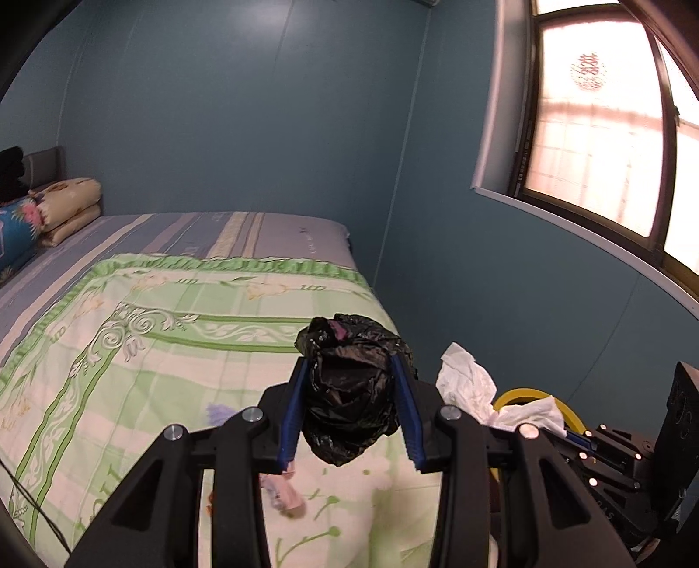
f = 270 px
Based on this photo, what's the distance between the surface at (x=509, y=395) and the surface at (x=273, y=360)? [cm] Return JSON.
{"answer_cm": 45.2}
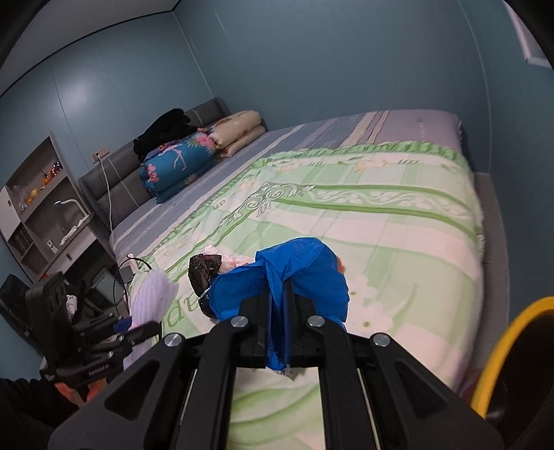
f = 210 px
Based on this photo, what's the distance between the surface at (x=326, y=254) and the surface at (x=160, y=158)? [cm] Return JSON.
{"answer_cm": 159.4}
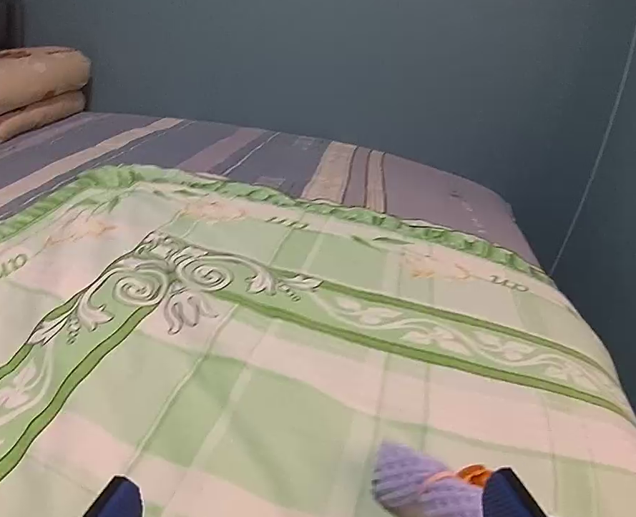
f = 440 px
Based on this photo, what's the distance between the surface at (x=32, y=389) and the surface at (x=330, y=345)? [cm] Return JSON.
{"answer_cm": 29.4}
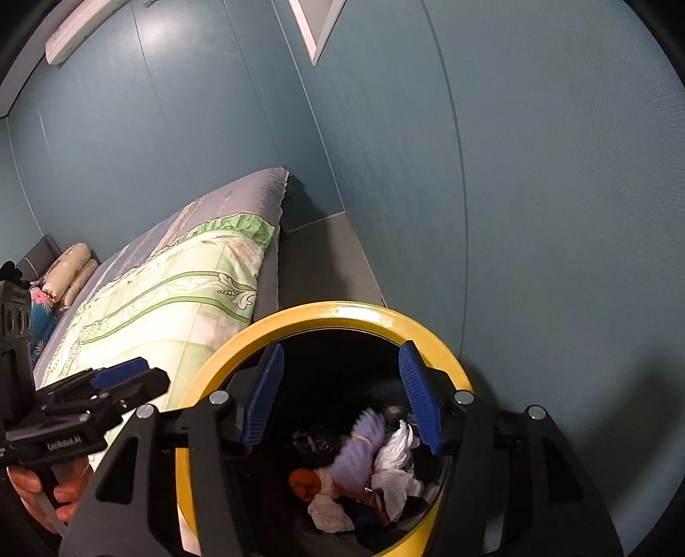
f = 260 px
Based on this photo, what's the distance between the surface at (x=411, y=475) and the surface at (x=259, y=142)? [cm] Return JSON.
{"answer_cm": 165.4}
